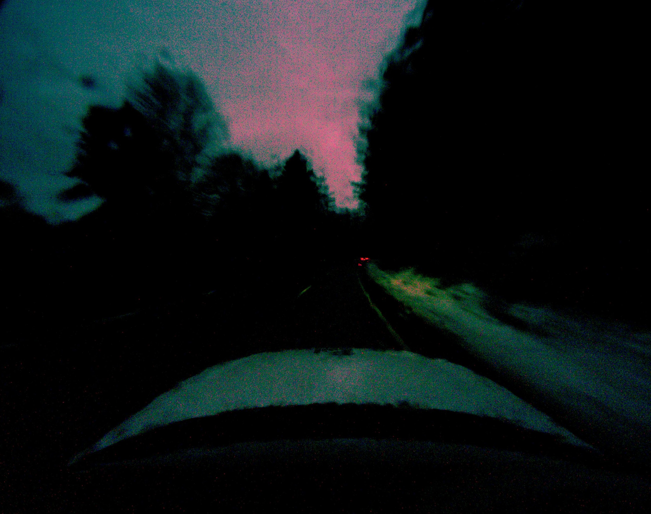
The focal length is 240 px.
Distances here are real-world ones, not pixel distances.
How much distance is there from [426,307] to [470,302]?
121cm

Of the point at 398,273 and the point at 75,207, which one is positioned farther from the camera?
the point at 75,207

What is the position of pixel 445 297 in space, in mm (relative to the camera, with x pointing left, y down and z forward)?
(-3797, 1368, 7981)

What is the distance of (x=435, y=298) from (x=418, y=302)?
1.21 meters

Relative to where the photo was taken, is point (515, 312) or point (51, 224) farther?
point (51, 224)

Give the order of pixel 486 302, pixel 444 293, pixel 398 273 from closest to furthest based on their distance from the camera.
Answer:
pixel 486 302
pixel 444 293
pixel 398 273

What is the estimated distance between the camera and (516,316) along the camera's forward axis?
4864mm

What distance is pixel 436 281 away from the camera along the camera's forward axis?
10.1 meters

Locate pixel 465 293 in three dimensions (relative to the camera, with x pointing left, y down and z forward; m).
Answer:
(-4.05, 1.12, 7.32)

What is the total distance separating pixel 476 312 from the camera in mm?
5950

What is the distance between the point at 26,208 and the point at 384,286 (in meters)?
28.9

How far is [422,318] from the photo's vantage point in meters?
5.63

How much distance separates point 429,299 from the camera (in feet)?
27.9

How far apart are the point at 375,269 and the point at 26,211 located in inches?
1200

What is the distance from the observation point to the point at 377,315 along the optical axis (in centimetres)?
684

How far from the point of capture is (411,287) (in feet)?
35.9

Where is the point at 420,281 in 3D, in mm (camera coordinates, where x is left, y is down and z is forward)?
(-4195, 1190, 11276)

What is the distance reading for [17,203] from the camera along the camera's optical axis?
61.3 feet

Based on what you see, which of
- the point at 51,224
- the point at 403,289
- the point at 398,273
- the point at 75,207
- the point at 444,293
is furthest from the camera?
the point at 75,207

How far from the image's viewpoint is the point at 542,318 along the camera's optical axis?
14.3ft

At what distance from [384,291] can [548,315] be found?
6.15 metres

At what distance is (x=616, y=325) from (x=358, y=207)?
121 feet

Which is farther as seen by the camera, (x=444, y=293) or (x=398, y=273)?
(x=398, y=273)
